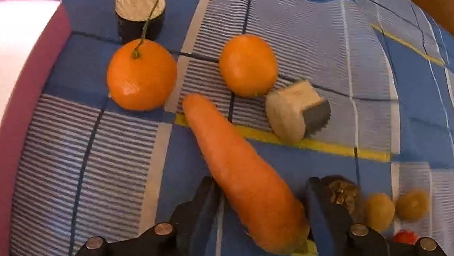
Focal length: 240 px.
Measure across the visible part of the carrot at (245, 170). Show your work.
True span: about 2.4 cm
Endpoints: (221, 187), (262, 159)
Span in pixels = sqrt((262 - 221)^2 + (187 - 159)^2) = 50 px
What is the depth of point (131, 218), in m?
0.10
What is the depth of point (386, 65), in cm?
18.6
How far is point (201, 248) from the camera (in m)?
0.08
